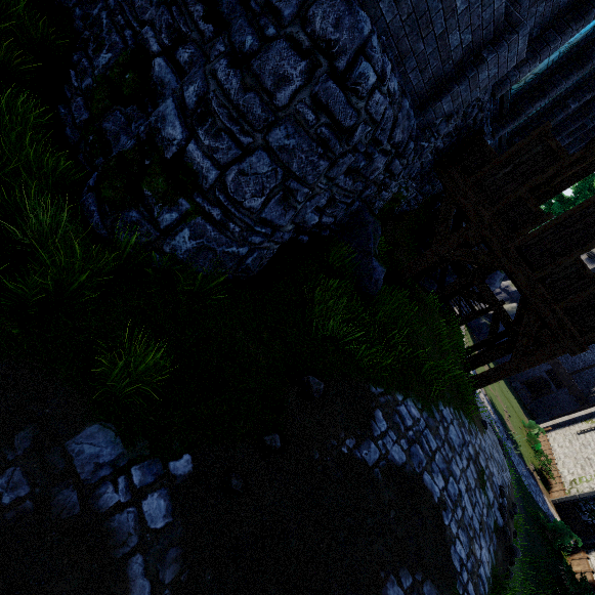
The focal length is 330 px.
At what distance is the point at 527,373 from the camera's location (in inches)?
1633

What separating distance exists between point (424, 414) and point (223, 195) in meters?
5.24

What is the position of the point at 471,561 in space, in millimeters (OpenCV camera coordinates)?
(2773, 4214, 5127)

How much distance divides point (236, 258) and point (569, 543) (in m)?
25.7

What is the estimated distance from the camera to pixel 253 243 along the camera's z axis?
4.89 meters

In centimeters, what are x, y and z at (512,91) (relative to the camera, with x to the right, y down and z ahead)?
(664, -634, 1029)

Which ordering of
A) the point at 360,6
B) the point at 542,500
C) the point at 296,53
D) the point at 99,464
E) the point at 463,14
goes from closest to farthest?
1. the point at 99,464
2. the point at 296,53
3. the point at 360,6
4. the point at 463,14
5. the point at 542,500

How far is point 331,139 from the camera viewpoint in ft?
14.3

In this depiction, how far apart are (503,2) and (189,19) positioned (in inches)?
197

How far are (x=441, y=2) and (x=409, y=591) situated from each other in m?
8.02

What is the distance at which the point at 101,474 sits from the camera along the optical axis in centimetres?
307

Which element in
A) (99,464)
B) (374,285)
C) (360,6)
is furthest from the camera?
(374,285)

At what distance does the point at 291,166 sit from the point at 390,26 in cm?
259

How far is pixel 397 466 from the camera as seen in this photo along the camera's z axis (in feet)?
16.6

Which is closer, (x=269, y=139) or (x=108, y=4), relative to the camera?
(x=269, y=139)

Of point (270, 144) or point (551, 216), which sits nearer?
point (270, 144)

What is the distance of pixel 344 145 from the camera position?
4.61 metres

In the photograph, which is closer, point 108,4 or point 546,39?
point 108,4

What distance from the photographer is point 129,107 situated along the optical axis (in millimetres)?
5218

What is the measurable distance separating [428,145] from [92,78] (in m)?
6.73

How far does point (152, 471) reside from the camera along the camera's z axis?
10.8ft

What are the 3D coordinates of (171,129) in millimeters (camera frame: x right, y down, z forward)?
(-1611, -2142, 4238)

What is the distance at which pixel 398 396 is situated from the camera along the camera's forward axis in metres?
5.94
